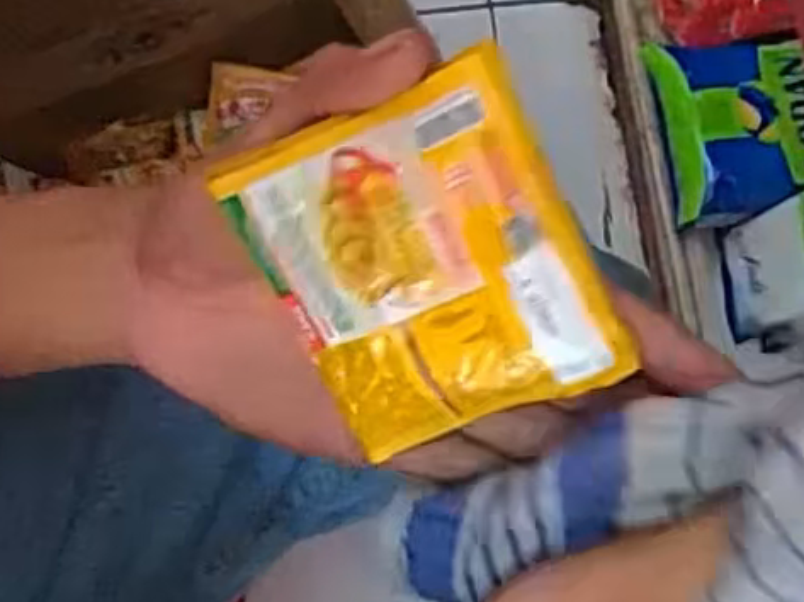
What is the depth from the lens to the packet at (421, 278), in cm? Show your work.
Opposite edges: (448, 59), (602, 390)
True size parallel to the image plane ≈ 8.9 cm
Size in pixels = √((602 − 448)² + (390 − 59)²) = 365 px
Focal length ≈ 1070 px
Distance = focal length × true size ÷ size in pixels = 1070 × 8.9 ÷ 365 = 26.1 cm
